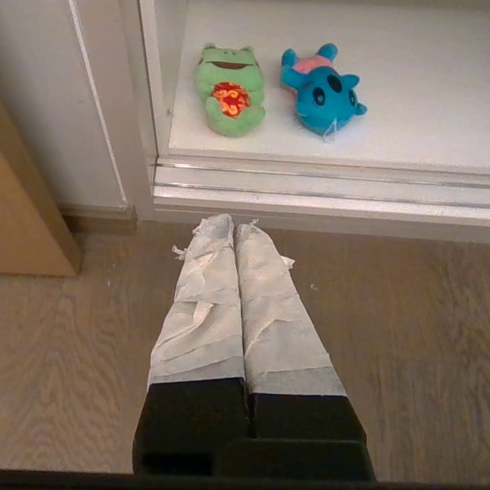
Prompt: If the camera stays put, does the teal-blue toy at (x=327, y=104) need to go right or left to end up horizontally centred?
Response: Left.

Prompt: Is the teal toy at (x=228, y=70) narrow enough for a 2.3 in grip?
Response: No.

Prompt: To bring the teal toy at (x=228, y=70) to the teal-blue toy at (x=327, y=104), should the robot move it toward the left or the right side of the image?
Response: Right.

